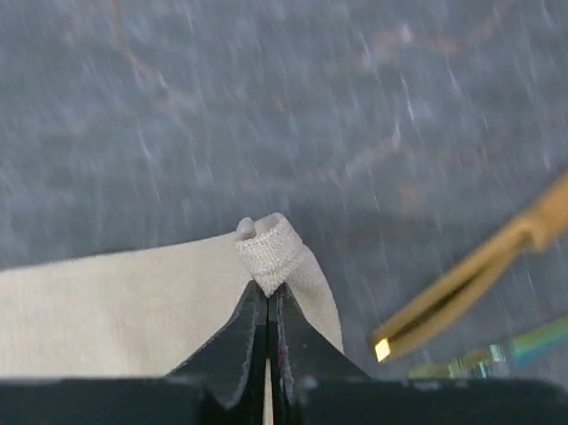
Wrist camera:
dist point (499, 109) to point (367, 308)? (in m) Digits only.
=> 0.132
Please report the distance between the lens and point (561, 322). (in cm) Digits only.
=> 24.2
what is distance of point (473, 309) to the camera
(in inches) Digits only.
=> 9.7
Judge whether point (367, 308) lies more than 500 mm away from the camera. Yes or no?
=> No.
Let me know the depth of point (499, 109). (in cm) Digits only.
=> 26.4
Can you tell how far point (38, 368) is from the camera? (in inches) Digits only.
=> 9.9
